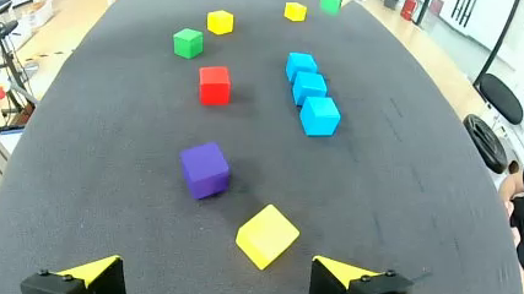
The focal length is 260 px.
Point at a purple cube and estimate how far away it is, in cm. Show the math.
Pixel: (204, 170)
Edge pixels: (198, 146), (214, 195)
Size in the image = √((214 − 198)² + (195 − 146)²) = 52 px
Real size ≈ 4.1 cm
Depth = focal length × real size / size in the image = 260 × 4.1 / 52 = 20.5 cm
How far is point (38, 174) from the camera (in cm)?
21.4
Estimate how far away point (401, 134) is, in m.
0.273
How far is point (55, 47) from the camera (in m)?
1.814
